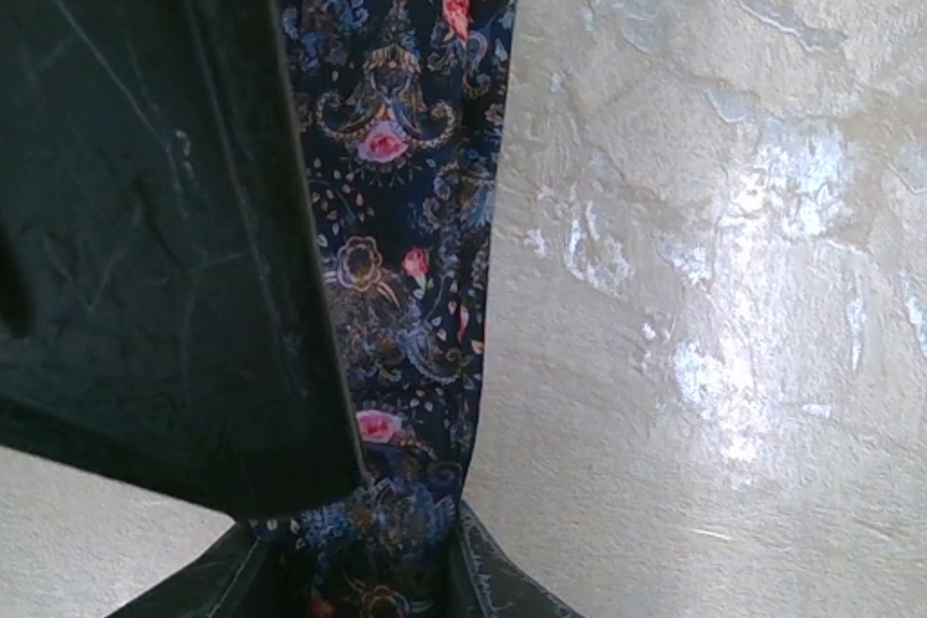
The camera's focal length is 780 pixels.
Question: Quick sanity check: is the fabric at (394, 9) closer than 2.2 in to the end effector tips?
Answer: no

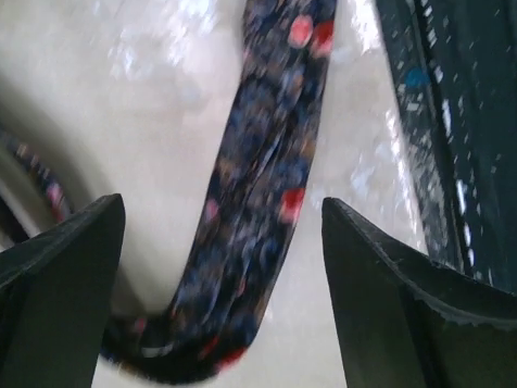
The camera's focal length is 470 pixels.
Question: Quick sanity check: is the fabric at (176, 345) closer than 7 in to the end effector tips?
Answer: yes

